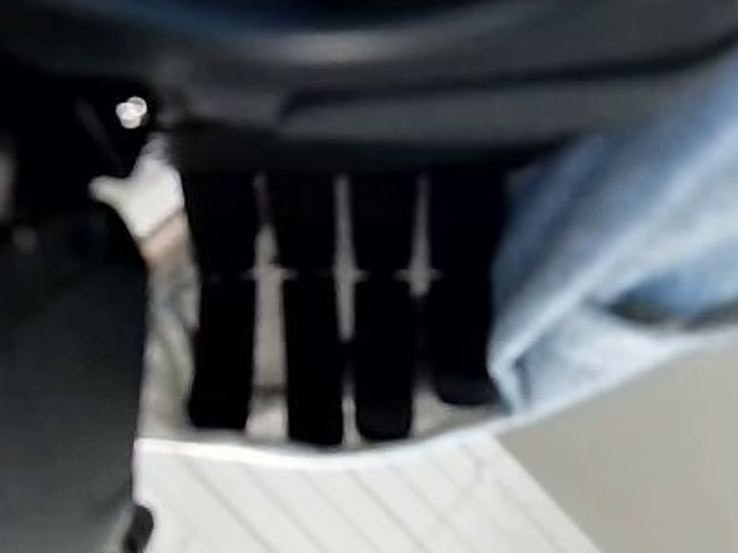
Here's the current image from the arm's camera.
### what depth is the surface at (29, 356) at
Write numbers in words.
six centimetres

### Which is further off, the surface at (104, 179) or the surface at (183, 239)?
the surface at (183, 239)

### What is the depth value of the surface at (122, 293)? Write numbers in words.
seven centimetres

